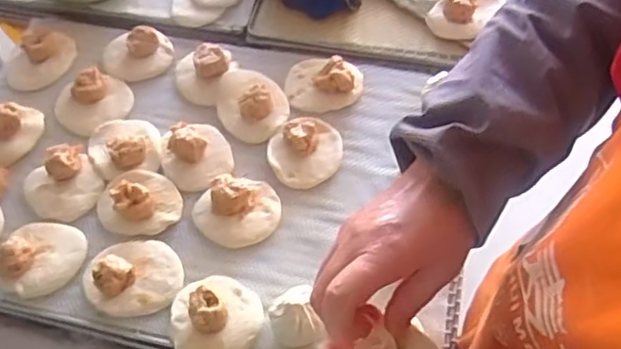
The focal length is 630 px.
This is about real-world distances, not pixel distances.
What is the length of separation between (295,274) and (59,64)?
1.421 ft

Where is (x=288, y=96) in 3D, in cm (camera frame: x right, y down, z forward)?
(-2.7, -9.6, 78.4)

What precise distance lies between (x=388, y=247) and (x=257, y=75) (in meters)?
0.475

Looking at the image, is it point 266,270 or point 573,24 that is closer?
point 573,24

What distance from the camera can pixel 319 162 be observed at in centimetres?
72.0

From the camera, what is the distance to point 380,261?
0.371 meters

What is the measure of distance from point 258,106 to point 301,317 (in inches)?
10.81

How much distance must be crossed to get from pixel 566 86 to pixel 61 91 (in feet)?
2.027

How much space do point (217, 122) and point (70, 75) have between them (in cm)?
21.9

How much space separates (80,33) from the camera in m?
0.846

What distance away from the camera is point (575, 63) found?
0.393 meters

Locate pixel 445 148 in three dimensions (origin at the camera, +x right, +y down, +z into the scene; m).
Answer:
(0.081, -0.015, 0.378)

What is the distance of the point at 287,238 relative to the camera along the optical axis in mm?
679

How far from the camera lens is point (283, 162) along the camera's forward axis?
711mm

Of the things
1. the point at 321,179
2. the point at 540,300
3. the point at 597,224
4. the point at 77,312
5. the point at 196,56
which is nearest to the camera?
the point at 597,224

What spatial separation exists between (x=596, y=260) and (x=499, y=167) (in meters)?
0.111

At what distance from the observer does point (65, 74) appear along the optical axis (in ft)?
2.708

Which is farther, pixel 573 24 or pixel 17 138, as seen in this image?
pixel 17 138

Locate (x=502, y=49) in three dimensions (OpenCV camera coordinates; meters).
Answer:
(0.122, -0.079, 0.401)

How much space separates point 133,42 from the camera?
2.659ft

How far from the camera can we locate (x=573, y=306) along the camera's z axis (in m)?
0.296

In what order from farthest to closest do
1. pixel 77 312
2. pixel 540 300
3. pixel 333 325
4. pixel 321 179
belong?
pixel 321 179 → pixel 77 312 → pixel 333 325 → pixel 540 300
